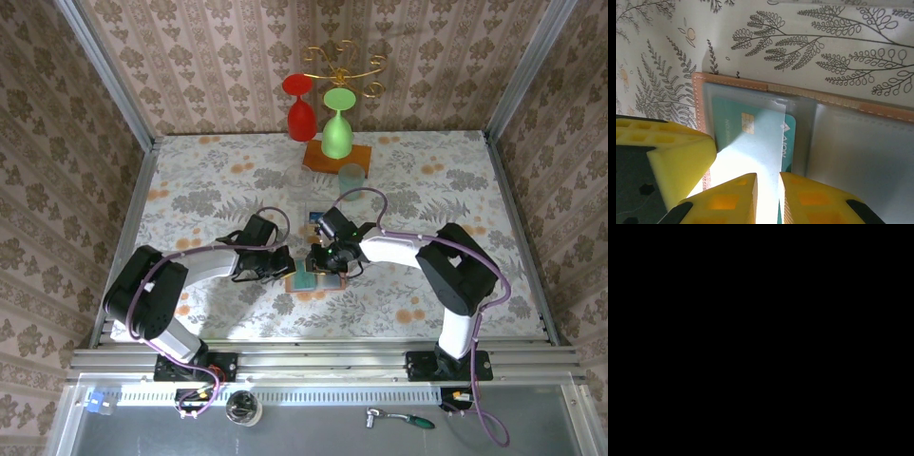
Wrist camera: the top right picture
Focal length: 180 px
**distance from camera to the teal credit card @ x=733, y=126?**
10.6 centimetres.

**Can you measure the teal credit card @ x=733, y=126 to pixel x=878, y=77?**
7.5 centimetres.

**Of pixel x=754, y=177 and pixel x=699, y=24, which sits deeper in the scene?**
Pixel x=699, y=24.

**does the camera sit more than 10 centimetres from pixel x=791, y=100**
No.

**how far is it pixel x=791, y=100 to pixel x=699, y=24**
7.6 centimetres.

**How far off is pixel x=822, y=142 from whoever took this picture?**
8.3 centimetres.

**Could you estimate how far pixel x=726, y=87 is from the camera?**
10.0 centimetres.

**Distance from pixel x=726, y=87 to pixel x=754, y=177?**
5.0 centimetres.

